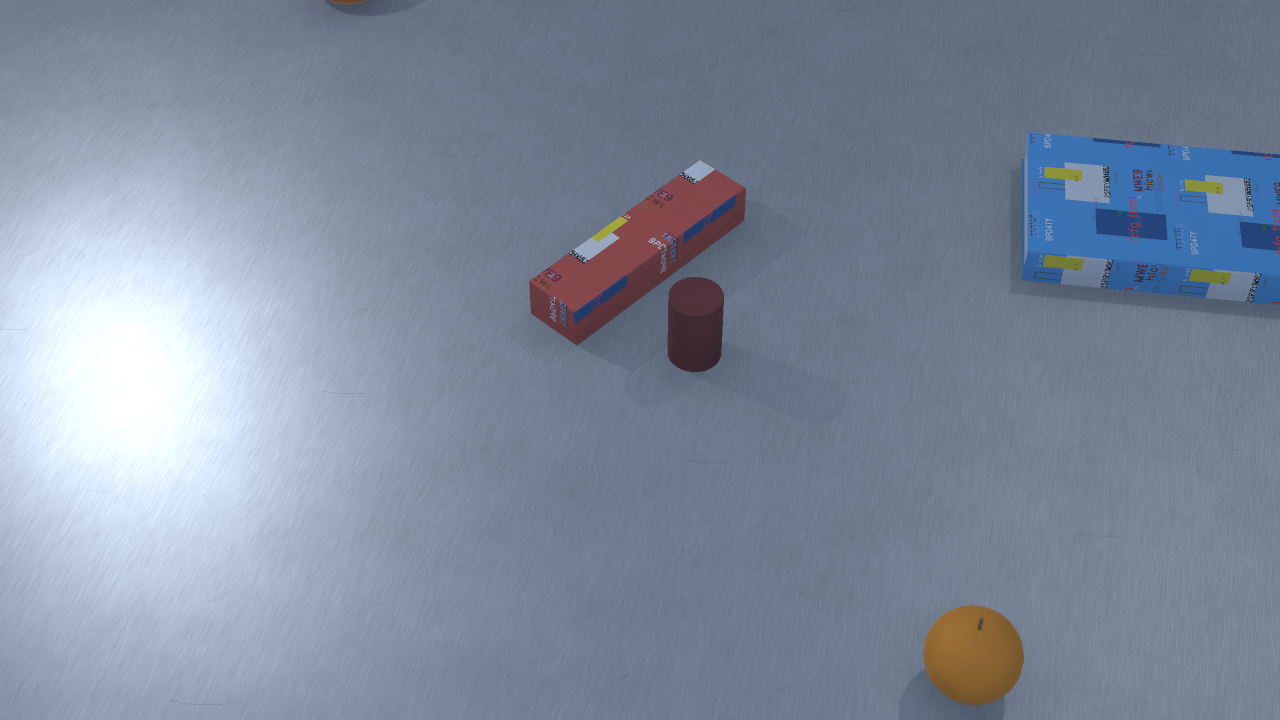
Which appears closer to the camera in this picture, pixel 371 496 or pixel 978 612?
pixel 978 612

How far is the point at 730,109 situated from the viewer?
1543 millimetres

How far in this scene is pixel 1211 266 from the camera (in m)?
1.375

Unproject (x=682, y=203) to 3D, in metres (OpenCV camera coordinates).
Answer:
(0.032, -0.118, 1.413)

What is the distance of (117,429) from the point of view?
130.5 cm

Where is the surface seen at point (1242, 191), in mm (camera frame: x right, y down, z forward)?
(461, -129, 1431)

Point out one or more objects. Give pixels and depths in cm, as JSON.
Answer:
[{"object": "box", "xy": [637, 252], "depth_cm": 137.6}]

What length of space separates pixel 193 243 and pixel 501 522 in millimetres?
368

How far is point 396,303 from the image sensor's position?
4.559 feet

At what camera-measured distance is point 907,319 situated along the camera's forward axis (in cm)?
137.8

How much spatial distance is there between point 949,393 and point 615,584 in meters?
0.289

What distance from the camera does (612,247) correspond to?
4.528ft

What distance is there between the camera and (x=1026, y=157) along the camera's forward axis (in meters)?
1.486

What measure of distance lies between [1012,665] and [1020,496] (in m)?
0.173

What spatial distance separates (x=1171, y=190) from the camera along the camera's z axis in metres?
1.432

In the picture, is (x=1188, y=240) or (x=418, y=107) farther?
(x=418, y=107)

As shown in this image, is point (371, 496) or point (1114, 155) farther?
point (1114, 155)

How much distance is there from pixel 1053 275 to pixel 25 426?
75.3 cm
